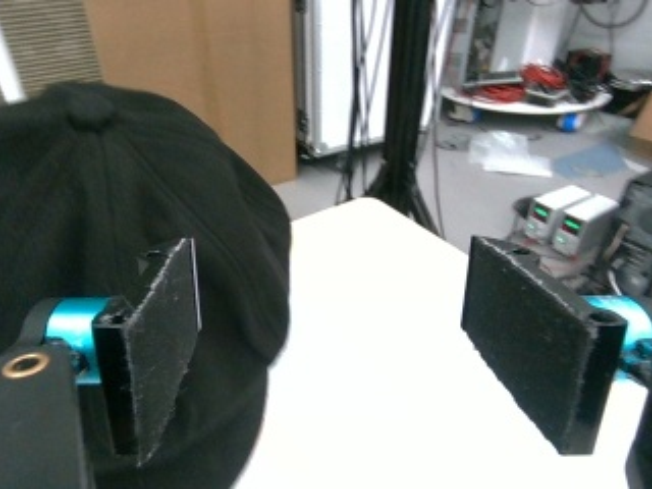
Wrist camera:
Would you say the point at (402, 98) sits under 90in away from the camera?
yes
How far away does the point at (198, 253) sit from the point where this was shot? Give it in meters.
It's about 0.195m away.
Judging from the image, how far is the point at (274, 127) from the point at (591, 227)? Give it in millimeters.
Best guess: 1257mm.
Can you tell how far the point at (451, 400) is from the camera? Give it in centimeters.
36.9cm or so.
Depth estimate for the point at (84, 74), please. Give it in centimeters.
203.4cm, roughly.
